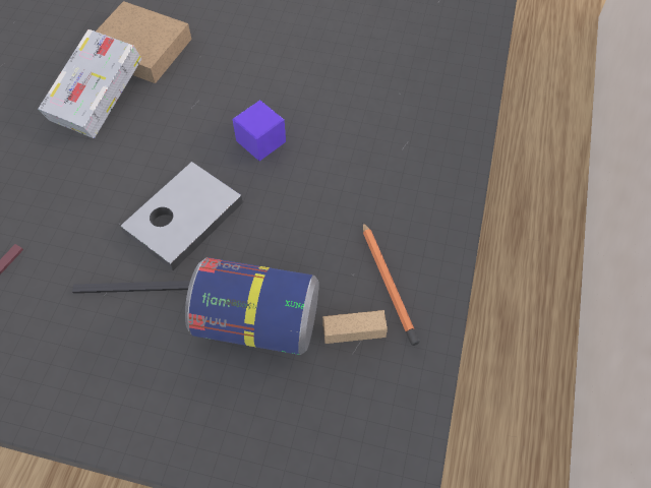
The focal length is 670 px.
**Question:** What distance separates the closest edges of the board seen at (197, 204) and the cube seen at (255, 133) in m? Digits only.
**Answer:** 0.05

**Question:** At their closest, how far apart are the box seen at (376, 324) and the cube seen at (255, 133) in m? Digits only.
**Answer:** 0.21

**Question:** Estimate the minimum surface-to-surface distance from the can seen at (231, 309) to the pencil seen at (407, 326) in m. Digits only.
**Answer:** 0.07

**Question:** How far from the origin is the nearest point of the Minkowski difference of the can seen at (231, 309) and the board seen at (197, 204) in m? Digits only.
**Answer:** 0.04

